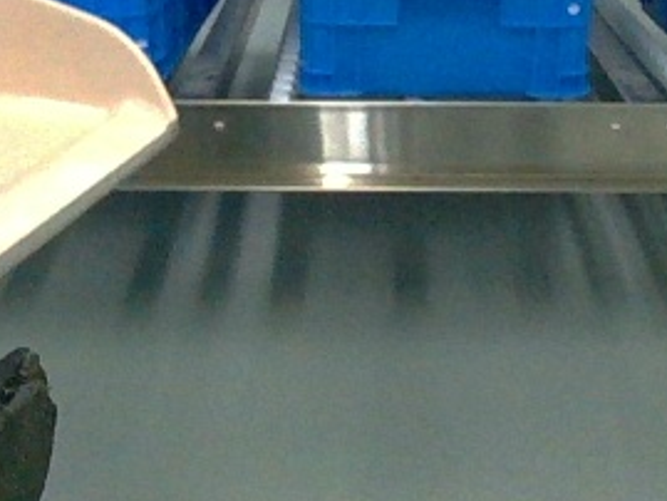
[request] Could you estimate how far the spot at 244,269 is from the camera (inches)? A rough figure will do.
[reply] 56 inches.
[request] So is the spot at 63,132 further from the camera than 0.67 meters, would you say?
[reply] No.
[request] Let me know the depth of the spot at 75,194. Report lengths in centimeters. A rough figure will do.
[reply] 29 centimeters.
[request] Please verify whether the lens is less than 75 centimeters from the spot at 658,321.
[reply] No.
